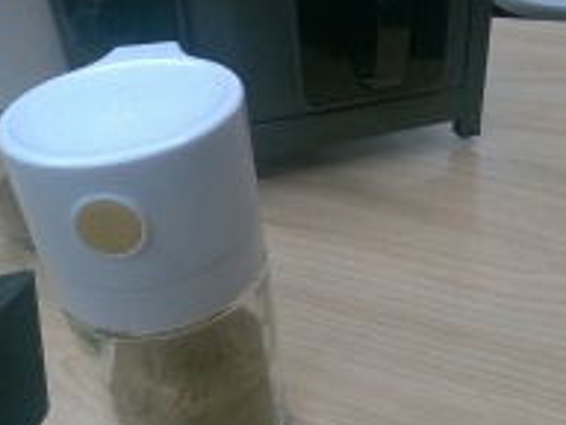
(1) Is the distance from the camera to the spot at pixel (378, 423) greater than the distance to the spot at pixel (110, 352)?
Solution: yep
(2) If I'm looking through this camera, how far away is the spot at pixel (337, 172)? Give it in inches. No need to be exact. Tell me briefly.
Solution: The camera is 15 inches from the spot at pixel (337, 172).
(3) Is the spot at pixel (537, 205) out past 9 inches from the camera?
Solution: yep
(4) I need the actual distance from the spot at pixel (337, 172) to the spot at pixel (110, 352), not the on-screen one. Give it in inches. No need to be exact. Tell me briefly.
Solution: Estimated: 9 inches.
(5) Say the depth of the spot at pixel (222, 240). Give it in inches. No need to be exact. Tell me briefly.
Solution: 6 inches, roughly.
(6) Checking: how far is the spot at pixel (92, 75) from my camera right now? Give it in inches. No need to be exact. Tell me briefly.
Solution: It's 7 inches away.
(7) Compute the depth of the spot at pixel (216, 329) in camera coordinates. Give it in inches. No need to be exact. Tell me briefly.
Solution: Roughly 7 inches.
